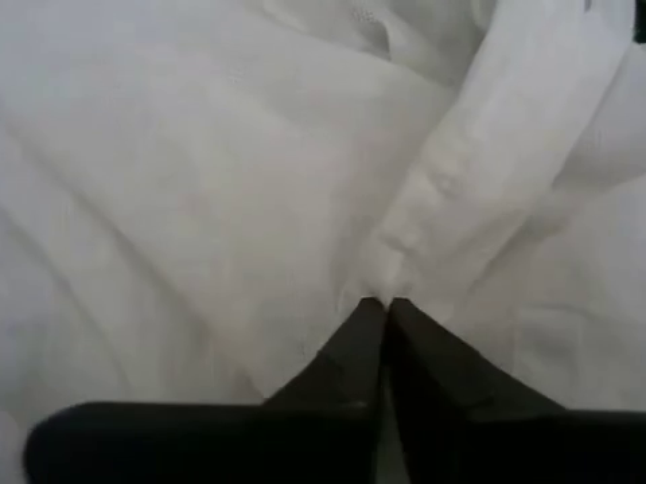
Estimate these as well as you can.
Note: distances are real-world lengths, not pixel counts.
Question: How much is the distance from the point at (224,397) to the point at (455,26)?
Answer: 0.137 metres

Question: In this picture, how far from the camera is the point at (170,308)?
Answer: 0.130 metres

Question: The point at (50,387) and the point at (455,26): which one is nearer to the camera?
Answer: The point at (50,387)

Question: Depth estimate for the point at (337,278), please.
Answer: 0.130 metres

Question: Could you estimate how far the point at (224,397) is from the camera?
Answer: 0.124 metres

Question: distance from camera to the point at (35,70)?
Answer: 0.146 metres

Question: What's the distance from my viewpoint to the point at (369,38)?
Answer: 0.148 metres

